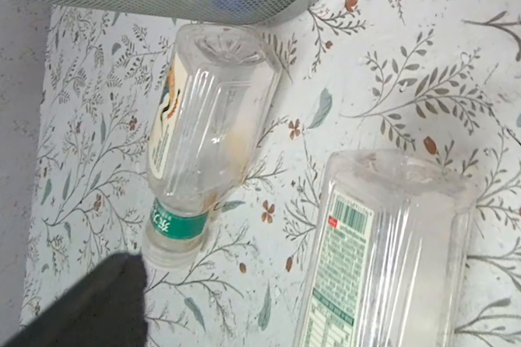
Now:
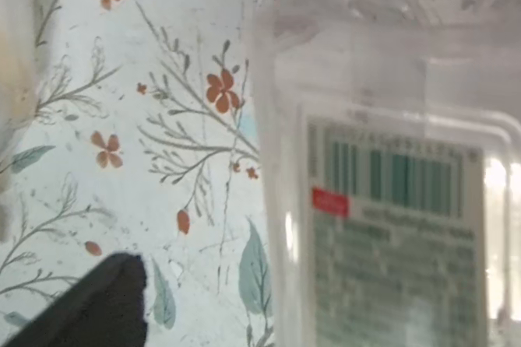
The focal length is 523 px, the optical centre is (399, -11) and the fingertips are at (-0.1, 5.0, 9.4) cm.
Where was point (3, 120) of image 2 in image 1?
[228, 180]
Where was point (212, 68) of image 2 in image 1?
[325, 183]
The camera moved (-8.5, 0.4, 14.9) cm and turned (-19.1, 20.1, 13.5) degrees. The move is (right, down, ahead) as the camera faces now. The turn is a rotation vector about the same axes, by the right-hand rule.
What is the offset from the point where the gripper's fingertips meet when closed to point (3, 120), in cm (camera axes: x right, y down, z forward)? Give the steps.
Match in image 1: (228, 180)
Lens distortion: small, but non-square pixels can throw off triangulation
Depth ≈ 17.0 cm
Right of the camera ≈ -12.9 cm
Down from the camera ≈ 4.0 cm
From the fingertips = (right, down, depth) - fingertips = (-12.9, 4.0, 17.0) - (-0.1, 5.0, 9.4) = (-12.8, -1.0, 7.6) cm
Is that point where the fingertips would close? no
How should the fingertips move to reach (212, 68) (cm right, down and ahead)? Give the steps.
Match in image 1: (325, 183)
Lens distortion: small, but non-square pixels can throw off triangulation
Depth ≈ 15.6 cm
Right of the camera ≈ -5.6 cm
Down from the camera ≈ 2.2 cm
From the fingertips = (right, down, depth) - fingertips = (-5.6, 2.2, 15.6) - (-0.1, 5.0, 9.4) = (-5.5, -2.8, 6.2) cm
Is that point where the fingertips would close? no
